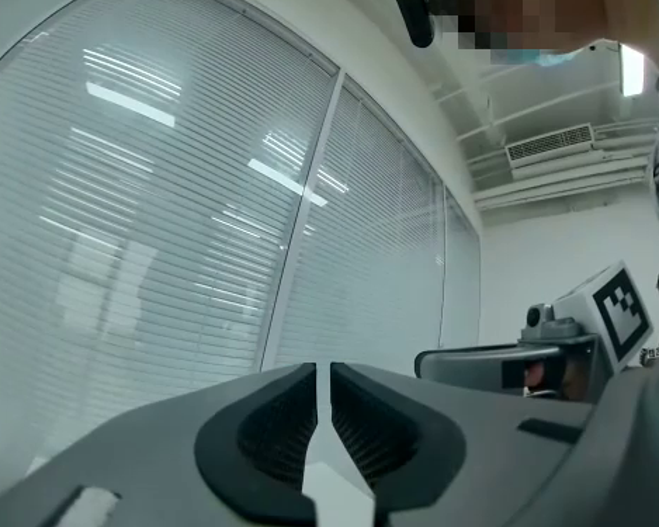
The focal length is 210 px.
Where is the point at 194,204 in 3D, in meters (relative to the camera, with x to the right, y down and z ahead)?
(-0.305, -0.135, 0.420)

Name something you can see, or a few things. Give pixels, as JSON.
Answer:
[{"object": "blinds", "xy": [135, 107]}]

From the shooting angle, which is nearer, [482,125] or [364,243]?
[364,243]

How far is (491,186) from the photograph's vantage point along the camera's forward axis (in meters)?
2.179

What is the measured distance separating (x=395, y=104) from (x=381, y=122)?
13.95 inches

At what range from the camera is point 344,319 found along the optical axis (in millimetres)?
694

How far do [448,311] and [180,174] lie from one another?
59.85 inches

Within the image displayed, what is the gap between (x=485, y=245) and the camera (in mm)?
2124

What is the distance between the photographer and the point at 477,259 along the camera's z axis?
1897 millimetres

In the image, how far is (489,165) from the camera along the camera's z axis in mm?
2049

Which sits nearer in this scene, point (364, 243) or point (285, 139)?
point (285, 139)

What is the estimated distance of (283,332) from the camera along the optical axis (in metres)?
0.546

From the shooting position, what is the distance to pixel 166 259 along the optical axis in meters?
0.377

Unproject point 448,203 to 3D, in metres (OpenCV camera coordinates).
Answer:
(0.937, -0.470, 1.517)

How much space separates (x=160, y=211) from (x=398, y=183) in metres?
1.001

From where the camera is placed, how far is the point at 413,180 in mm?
1142

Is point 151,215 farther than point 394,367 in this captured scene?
No

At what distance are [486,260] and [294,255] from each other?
234.9 cm
